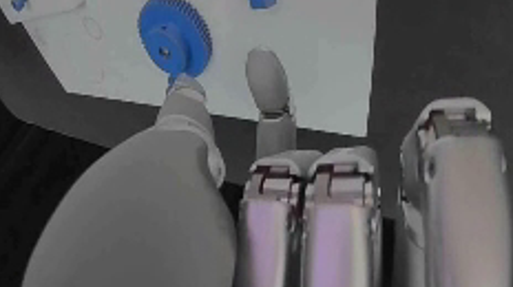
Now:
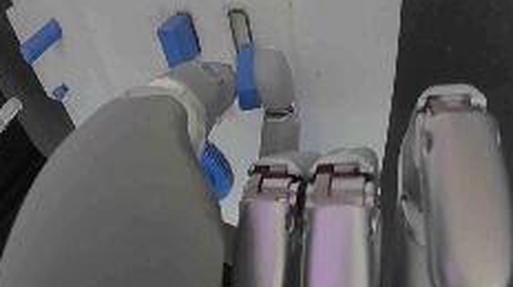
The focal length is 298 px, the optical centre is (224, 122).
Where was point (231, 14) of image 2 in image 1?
out of view
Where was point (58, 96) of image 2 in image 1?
[16, 10]
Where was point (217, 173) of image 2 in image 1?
[192, 29]
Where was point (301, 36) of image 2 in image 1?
out of view
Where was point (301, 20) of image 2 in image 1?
out of view
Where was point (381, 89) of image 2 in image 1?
out of view
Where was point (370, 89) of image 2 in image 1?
out of view
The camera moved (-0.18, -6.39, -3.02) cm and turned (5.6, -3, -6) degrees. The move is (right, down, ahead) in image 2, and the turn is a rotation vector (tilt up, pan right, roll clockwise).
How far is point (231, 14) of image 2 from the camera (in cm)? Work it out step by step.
In image 1: out of view, so can't triangulate
Depth by eye ≈ 14.5 cm
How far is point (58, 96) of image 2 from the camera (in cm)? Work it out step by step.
In image 1: (16, 10)
Lens distortion: too large to triangulate
Depth by eye ≈ 28.8 cm
